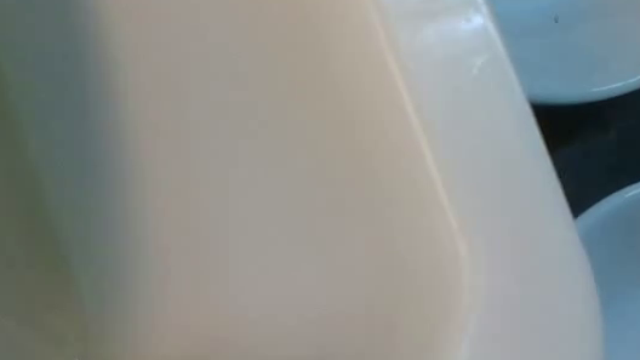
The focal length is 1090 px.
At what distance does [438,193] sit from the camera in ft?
0.429

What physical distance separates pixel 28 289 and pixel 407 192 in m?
0.143

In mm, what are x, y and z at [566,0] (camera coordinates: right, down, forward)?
(75, -55, 325)

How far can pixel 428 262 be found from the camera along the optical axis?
0.132m

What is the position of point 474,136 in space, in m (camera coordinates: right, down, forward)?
(0.019, -0.005, 0.134)

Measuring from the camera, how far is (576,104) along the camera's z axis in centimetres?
32.5

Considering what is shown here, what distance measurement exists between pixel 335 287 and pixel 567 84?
0.167 metres

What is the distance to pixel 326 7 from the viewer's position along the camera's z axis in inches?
5.48

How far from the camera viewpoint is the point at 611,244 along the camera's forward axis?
1.001 ft

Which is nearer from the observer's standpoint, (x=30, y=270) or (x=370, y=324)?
(x=370, y=324)

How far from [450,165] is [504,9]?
0.196m

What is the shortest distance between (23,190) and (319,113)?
13.0 centimetres

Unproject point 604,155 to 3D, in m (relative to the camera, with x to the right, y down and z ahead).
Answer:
(0.086, -0.007, 0.324)

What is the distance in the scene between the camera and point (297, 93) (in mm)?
149

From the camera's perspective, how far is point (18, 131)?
255mm

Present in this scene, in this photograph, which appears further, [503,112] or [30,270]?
[30,270]

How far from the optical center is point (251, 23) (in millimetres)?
154

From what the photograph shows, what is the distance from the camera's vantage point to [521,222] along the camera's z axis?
0.133 m

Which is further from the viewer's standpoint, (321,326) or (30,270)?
(30,270)

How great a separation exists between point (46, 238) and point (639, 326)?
0.163 meters
